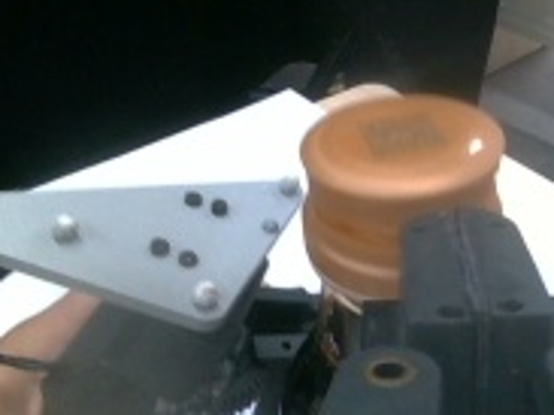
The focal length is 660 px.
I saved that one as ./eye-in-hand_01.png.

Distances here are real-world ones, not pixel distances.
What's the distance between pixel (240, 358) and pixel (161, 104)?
approximately 0.936 m
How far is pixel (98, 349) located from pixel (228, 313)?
approximately 0.050 m
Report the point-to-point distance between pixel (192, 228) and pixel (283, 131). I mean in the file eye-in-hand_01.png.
approximately 0.427 m
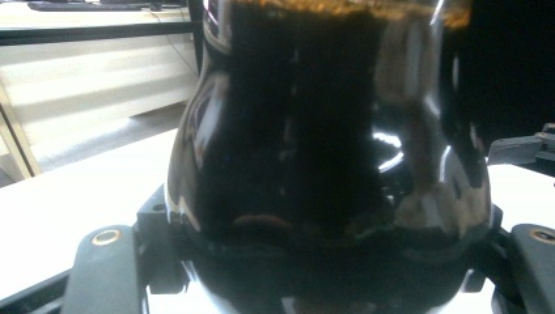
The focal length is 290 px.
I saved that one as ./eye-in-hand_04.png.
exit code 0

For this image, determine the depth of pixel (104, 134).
approximately 1.427 m
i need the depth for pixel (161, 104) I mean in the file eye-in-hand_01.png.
approximately 1.098 m
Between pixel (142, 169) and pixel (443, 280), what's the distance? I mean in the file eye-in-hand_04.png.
approximately 0.354 m
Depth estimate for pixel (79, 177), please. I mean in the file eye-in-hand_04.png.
approximately 0.363 m
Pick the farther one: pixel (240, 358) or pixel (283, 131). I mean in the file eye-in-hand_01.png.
pixel (283, 131)
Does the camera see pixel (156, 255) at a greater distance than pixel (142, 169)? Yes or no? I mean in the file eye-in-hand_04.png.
no
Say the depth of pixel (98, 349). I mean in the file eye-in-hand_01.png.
approximately 0.178 m
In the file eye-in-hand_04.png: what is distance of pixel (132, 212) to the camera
approximately 0.286 m
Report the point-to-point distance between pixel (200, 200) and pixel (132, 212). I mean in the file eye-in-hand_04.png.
approximately 0.258 m
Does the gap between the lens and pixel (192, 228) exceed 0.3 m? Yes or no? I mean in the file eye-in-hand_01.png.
no
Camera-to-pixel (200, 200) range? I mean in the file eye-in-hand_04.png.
approximately 0.066 m
